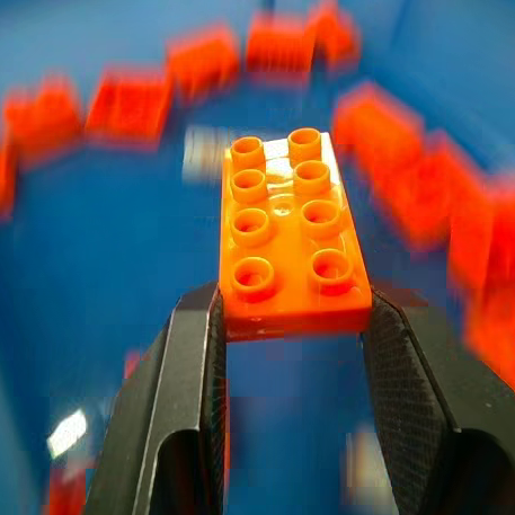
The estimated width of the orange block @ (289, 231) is 30 mm.
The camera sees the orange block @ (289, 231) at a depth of 100 mm.
